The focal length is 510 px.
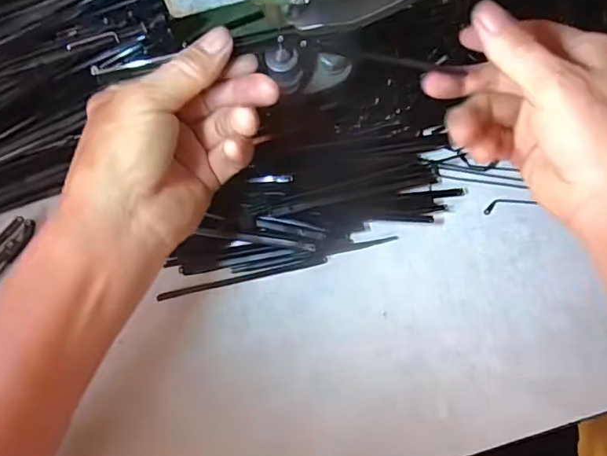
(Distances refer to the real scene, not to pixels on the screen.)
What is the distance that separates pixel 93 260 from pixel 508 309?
0.223 meters

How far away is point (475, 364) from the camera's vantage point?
0.944 feet

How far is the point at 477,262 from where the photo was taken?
11.86 inches

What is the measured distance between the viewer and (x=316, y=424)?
286mm

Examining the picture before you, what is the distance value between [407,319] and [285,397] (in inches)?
3.29

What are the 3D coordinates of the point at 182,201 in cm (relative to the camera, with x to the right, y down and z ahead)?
(-5.5, -1.2, 23.5)

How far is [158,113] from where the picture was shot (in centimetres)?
22.4

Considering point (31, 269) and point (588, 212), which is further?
point (588, 212)

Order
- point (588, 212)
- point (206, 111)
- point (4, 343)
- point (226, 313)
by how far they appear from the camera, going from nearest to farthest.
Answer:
1. point (4, 343)
2. point (588, 212)
3. point (206, 111)
4. point (226, 313)

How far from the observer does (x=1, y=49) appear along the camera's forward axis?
11.35 inches

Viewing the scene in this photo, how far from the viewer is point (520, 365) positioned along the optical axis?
28.5cm

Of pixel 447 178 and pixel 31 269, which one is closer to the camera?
pixel 31 269

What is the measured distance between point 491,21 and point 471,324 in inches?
6.38

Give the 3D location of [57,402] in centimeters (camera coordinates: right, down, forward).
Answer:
(-10.7, 7.6, 22.3)

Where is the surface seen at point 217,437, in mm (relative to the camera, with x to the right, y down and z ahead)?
(-49, 119, 288)

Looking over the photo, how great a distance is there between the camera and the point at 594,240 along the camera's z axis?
0.236m

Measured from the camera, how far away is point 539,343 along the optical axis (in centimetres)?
28.7

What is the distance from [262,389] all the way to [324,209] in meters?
0.110

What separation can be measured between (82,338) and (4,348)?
2.8 cm

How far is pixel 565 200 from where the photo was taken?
23.8cm

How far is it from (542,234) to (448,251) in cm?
5.6

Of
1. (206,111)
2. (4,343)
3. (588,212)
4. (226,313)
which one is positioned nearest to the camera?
(4,343)
